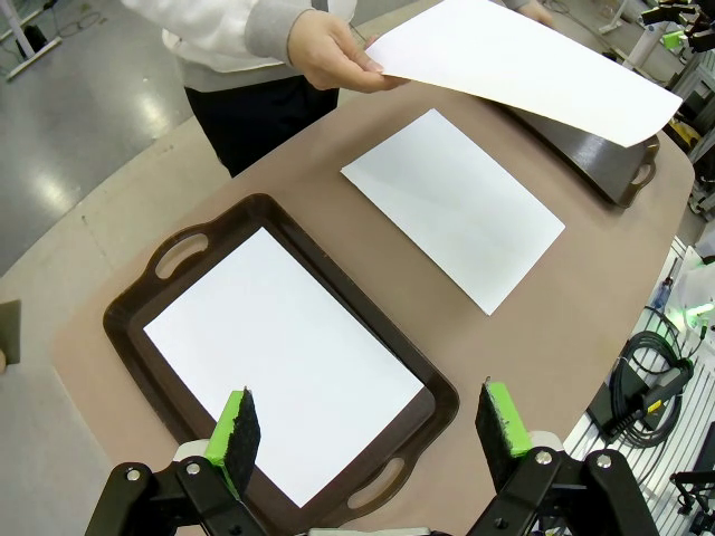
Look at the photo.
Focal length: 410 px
Q: How far does the spot at (291, 163) sit from the sheet at pixel (285, 363)? I need it in m. Number only.
A: 0.296
Q: Report the depth value at the spot at (182, 303). I need it in m. Number only.
A: 0.491
Q: what is distance of the spot at (291, 163) to the camera
I need it in m. Number only.
A: 0.586
Q: Looking at this photo, what's the depth of the spot at (445, 469)? I need it in m. Number only.
A: 0.444
Q: Between the sheet at pixel (285, 363) and the spot at (151, 82), which is further from where the shot was taken?
A: spot at (151, 82)
Q: Could you estimate how far the spot at (318, 163) is from the camera? I need it in m. Number only.
A: 0.589
